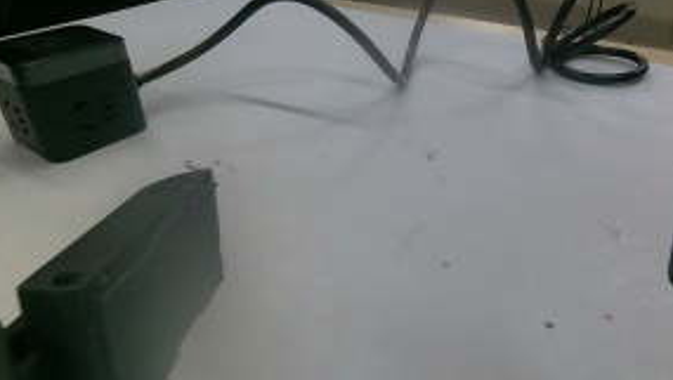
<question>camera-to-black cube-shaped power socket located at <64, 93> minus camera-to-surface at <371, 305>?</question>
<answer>The black cube-shaped power socket located at <64, 93> is farther by 94 mm.</answer>
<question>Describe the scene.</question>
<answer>A pale, flat surface is seen from a low camera, with a dark gripper part reaching in at the lower left. A dark cube-shaped power socket sits at the upper left, with a cable running from it. More dark cable is looped at the upper right, and small dark specks are scattered on the surface.</answer>
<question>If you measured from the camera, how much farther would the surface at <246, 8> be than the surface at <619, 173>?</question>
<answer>That's about 86 mm.</answer>
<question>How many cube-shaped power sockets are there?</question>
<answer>One</answer>
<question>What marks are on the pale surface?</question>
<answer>Small dark specks and smudges</answer>
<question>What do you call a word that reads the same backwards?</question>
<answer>A palindrome</answer>
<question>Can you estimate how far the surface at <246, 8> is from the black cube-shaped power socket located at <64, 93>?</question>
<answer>~117 mm</answer>
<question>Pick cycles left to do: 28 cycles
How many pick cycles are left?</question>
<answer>28 cycles</answer>
